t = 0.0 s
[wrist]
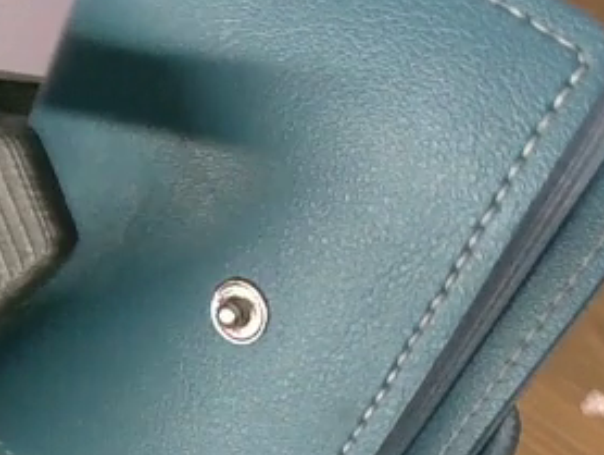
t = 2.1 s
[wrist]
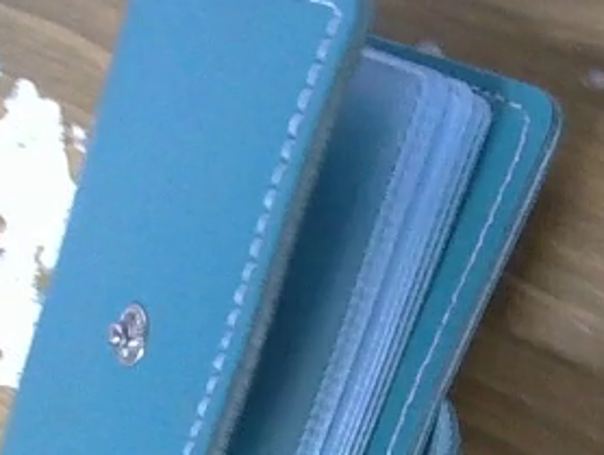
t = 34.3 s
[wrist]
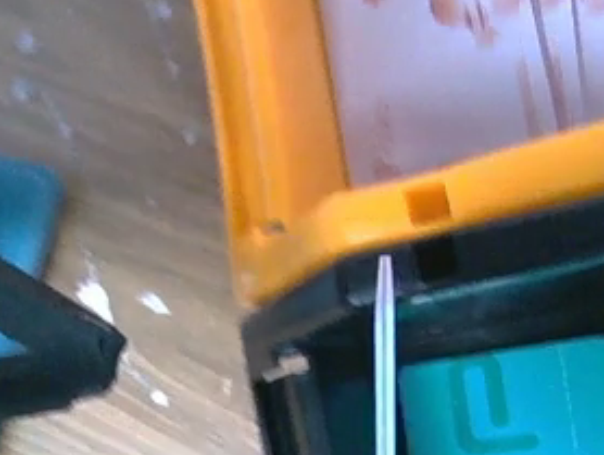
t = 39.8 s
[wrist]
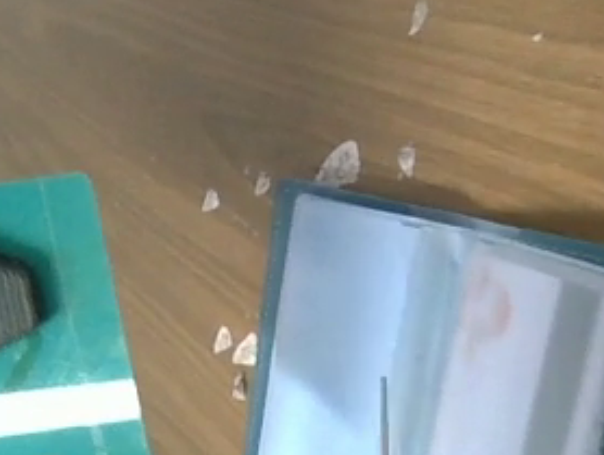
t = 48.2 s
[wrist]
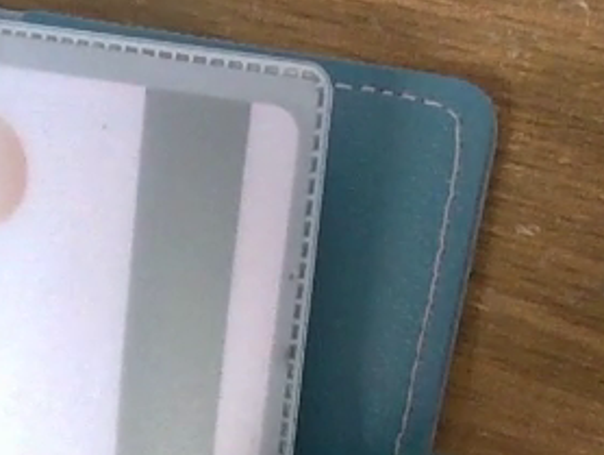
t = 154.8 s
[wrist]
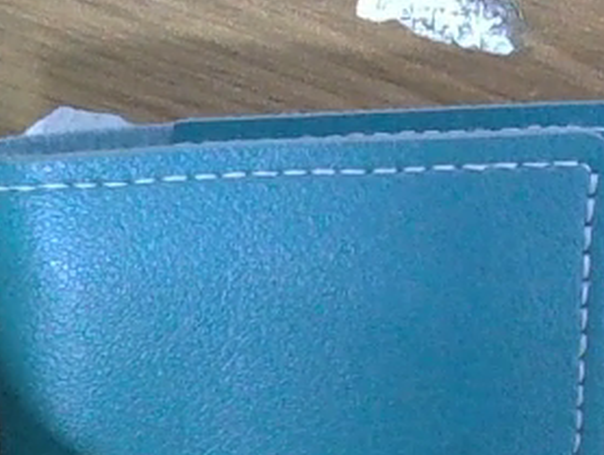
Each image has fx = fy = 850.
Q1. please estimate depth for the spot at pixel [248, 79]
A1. ~11.0 centimeters.

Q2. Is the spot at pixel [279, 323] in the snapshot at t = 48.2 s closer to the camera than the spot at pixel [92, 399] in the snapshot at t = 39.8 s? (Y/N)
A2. Y.

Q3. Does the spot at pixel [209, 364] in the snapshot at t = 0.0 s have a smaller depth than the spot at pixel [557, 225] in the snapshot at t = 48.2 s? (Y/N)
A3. N.

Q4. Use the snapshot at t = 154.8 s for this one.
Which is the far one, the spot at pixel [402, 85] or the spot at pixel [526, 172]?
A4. The spot at pixel [402, 85].

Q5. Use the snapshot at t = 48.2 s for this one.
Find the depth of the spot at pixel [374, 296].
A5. ~9.3 centimeters.

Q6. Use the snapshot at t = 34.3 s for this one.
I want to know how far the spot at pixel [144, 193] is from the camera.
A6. ~25.2 centimeters.

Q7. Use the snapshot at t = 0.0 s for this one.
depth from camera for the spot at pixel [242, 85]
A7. ~10.7 centimeters.

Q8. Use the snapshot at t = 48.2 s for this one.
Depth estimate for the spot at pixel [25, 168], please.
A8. ~10.1 centimeters.

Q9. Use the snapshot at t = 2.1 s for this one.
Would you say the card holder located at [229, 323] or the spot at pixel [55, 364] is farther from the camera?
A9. The spot at pixel [55, 364].

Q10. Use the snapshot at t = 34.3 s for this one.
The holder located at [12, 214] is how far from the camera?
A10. ~25.6 centimeters.

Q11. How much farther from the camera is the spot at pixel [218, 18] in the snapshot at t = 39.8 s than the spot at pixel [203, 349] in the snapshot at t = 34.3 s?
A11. 9.1 centimeters.

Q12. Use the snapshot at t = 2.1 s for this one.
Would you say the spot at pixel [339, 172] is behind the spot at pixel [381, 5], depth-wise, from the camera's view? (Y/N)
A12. N.

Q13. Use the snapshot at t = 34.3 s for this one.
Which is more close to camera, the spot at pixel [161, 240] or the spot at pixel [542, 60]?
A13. The spot at pixel [542, 60].

